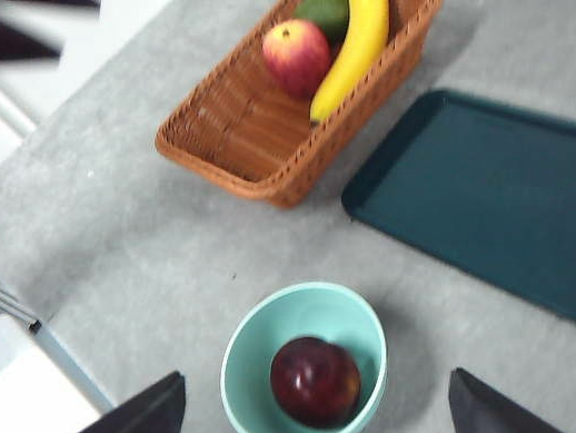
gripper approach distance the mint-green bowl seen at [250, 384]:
20.3 cm
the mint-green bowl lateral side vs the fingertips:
left
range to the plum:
31.9 cm
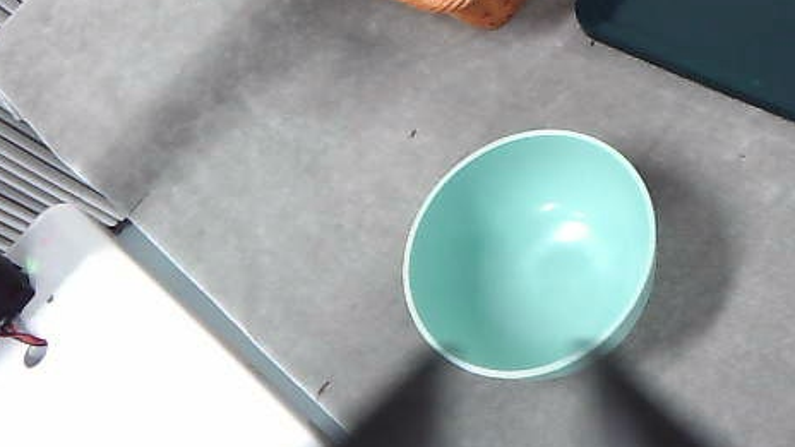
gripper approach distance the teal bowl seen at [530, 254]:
24.7 cm
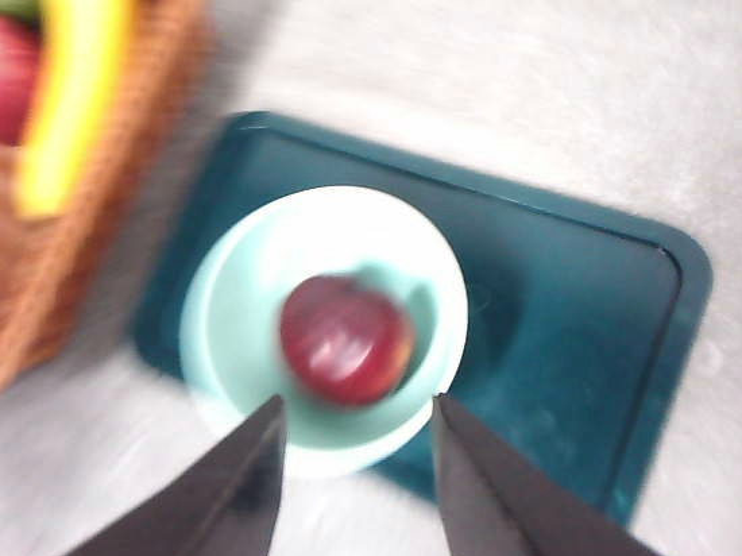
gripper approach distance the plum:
12.0 cm
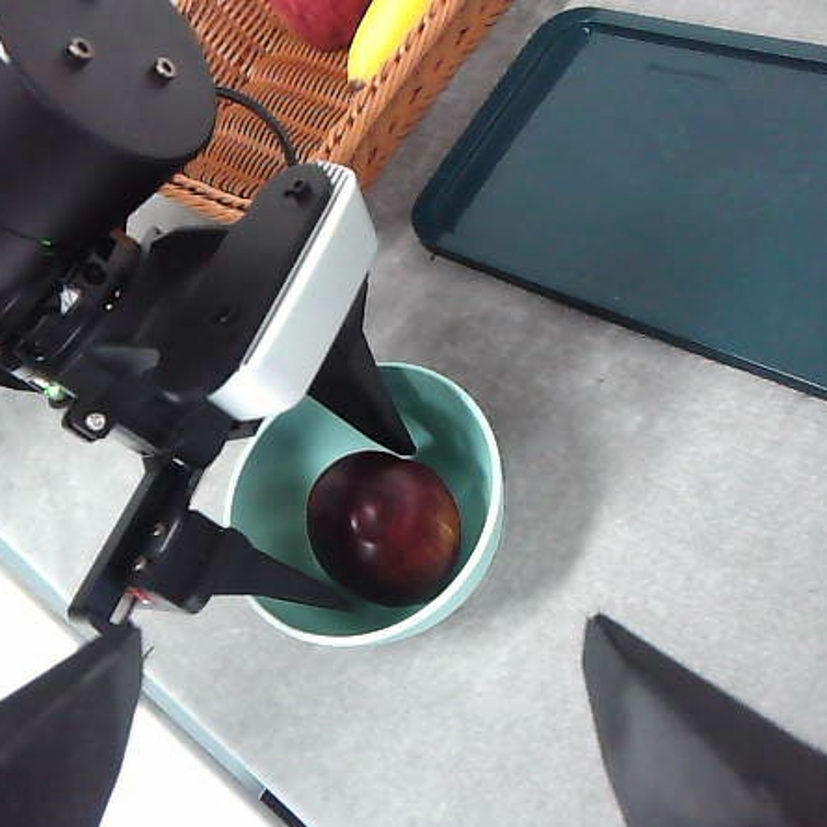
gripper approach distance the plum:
17.3 cm
